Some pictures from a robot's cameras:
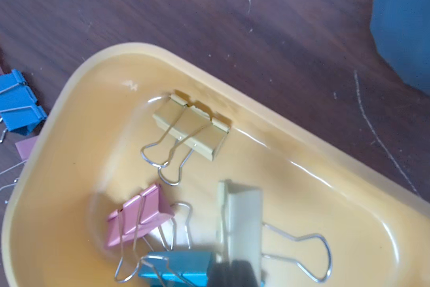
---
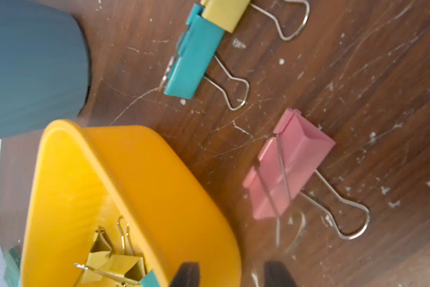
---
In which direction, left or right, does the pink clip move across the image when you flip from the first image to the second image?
Right

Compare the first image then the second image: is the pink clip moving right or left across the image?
Right

